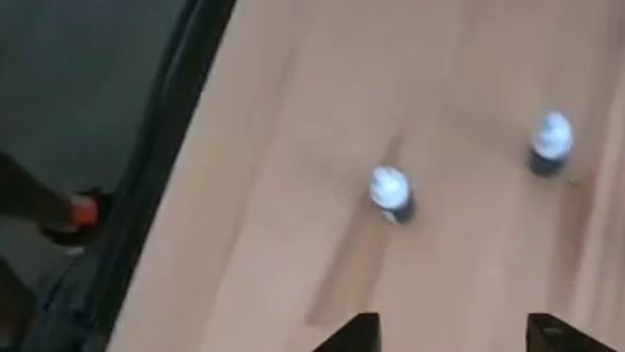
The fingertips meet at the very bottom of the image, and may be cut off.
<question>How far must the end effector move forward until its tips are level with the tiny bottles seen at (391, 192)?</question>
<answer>17.1cm.</answer>
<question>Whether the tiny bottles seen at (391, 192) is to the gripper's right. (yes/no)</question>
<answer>No.</answer>
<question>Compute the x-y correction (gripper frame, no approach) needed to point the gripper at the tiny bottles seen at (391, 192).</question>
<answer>Left: 1.7cm, down: 2.5cm.</answer>
